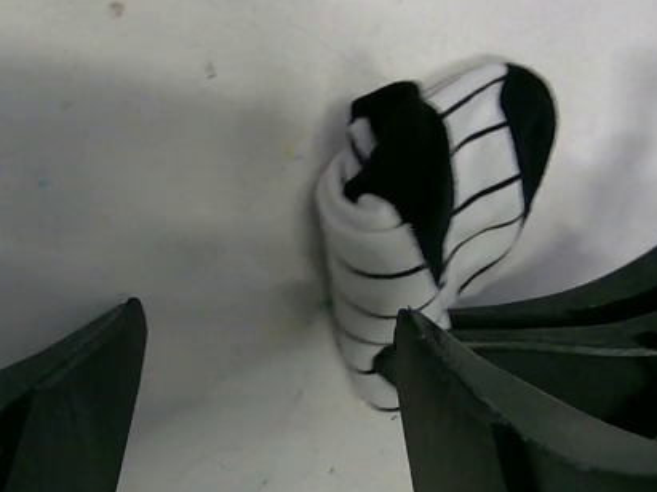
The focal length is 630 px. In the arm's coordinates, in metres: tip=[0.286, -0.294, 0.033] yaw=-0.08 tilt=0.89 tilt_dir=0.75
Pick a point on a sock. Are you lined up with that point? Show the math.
Sock: at (427, 197)
Going straight down, the gripper lands at: (214, 293)
Error right in the image ≈ 0.051 m
Error up in the image ≈ 0.024 m
Image right, in the arm's axes = (cos(yaw), sin(yaw)) = (cos(-0.08), sin(-0.08)) = (0.997, -0.080)
Image up, in the arm's axes = (-sin(yaw), cos(yaw)) = (0.080, 0.997)
Move = error right × image right + error up × image up = 0.051 × (0.997, -0.080) + 0.024 × (0.080, 0.997) = (0.053, 0.020) m
Goal = tip + move = (0.286, -0.294) + (0.053, 0.020) = (0.339, -0.274) m
Distance to move = √(0.053² + 0.020²) = 0.057 m
Lined up (within 0.02 m)? 0.057 ≥ 0.02, so no
